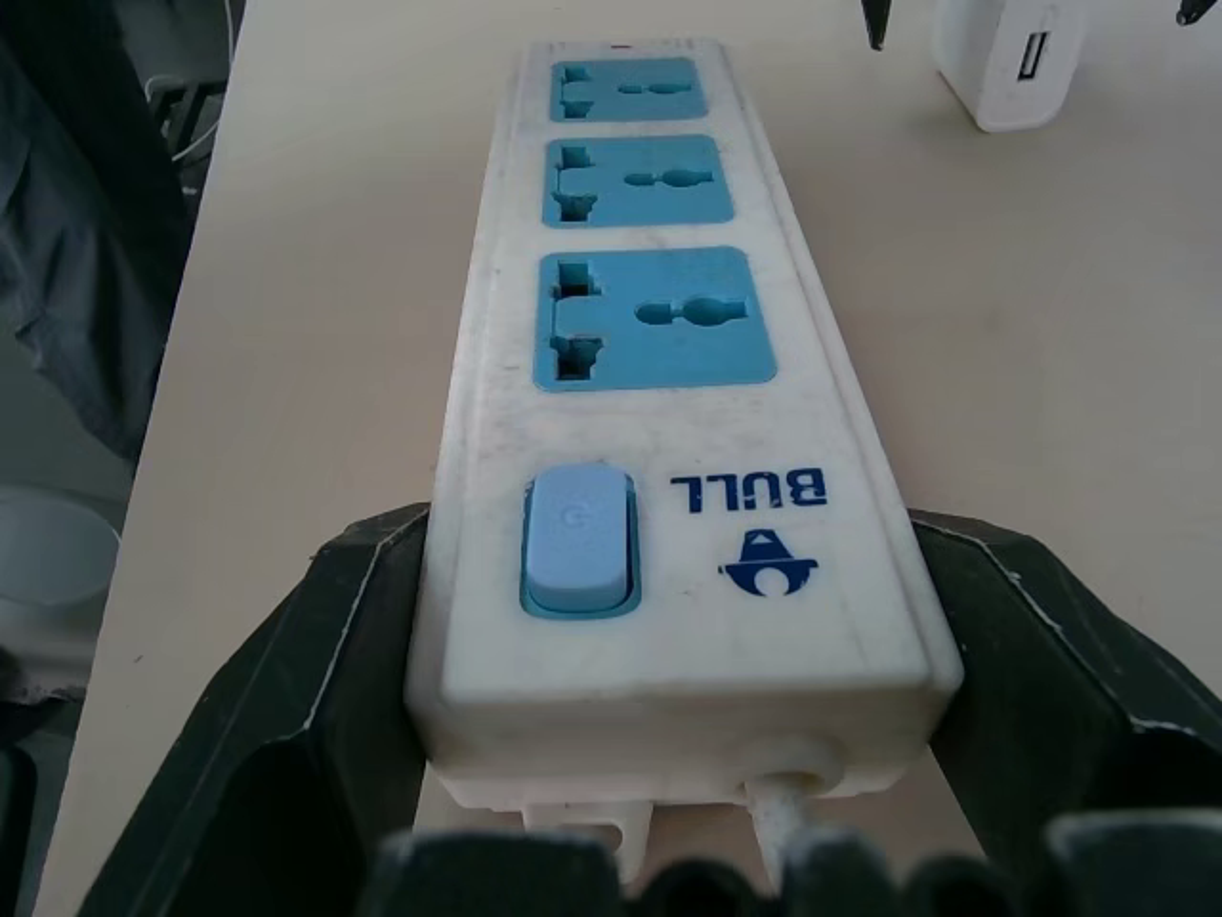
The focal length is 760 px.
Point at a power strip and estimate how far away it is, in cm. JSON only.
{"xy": [676, 606], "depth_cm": 7.5}
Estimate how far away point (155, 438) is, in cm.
15.0
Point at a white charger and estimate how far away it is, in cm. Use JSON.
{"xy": [1003, 52], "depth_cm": 18.4}
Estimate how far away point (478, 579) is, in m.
0.08
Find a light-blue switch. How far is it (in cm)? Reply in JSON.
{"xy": [579, 554], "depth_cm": 7.6}
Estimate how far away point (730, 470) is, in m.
0.09
